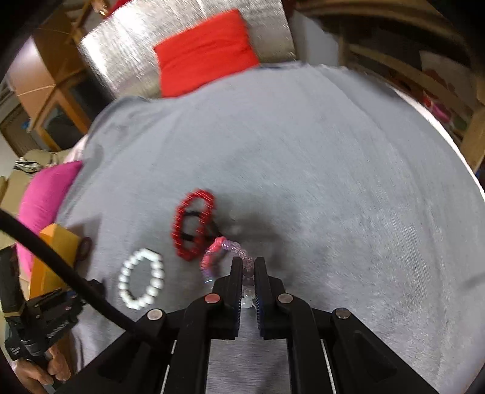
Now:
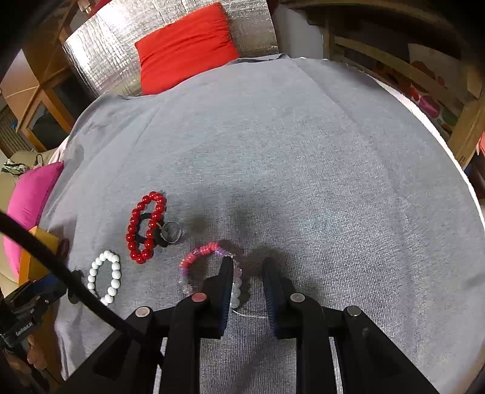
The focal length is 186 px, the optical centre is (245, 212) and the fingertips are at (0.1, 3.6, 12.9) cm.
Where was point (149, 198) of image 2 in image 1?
[196, 196]
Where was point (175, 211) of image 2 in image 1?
[226, 208]
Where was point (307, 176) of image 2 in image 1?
[349, 177]
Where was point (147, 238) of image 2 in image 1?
[196, 235]
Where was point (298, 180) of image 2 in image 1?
[342, 181]
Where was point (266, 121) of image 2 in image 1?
[302, 126]
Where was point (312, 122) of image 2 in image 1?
[345, 129]
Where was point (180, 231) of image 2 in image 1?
[232, 229]
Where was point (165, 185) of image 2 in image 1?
[210, 183]
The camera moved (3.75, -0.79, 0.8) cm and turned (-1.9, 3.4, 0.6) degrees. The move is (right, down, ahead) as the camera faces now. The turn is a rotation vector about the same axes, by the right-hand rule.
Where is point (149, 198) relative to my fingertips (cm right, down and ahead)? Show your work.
Match in image 1: (196, 196)
Lens distortion: too large to triangulate
Estimated depth ≈ 18.1 cm
Right of the camera ≈ -10.2 cm
Down from the camera ≈ -1.5 cm
Offset = (right, down, depth) − fingertips = (-10.2, -1.5, 18.1) − (0.1, 3.6, 12.9) = (-10.3, -5.1, 5.2) cm
Would the fingertips close on that exact spot? no
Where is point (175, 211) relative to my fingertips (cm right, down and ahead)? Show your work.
Match in image 1: (226, 208)
Lens distortion: too large to triangulate
Estimated depth ≈ 17.4 cm
Right of the camera ≈ -6.9 cm
Down from the camera ≈ -0.1 cm
Offset = (right, down, depth) − fingertips = (-6.9, -0.1, 17.4) − (0.1, 3.6, 12.9) = (-7.0, -3.7, 4.5) cm
Would the fingertips close on that exact spot? no
